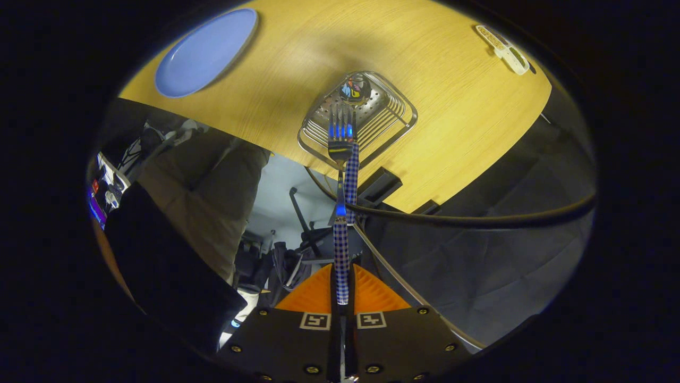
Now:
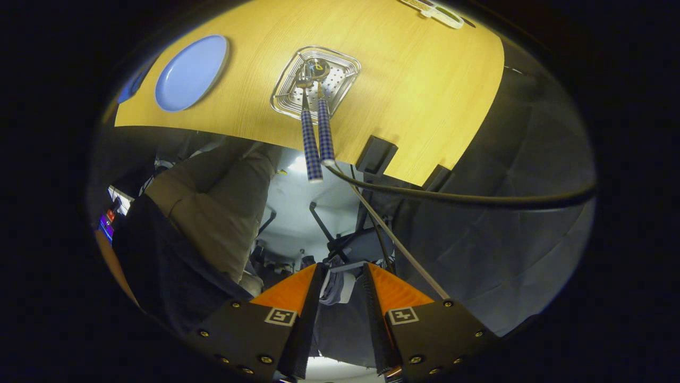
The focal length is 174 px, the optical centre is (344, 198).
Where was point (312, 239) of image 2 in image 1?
[285, 222]
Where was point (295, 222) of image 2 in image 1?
[271, 203]
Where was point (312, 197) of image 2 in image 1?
[294, 182]
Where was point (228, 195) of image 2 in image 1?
[218, 190]
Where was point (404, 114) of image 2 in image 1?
[421, 153]
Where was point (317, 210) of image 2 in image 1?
[296, 196]
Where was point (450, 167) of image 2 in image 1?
[440, 203]
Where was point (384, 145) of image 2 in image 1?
[391, 178]
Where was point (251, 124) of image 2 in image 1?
[259, 128]
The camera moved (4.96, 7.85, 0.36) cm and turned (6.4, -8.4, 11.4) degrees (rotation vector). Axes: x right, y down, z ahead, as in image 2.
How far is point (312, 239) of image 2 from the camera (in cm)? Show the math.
In image 1: (285, 222)
Lens distortion: too large to triangulate
Depth ≈ 157.9 cm
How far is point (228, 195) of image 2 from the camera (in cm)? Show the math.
In image 1: (218, 190)
Lens distortion: too large to triangulate
Depth ≈ 35.4 cm
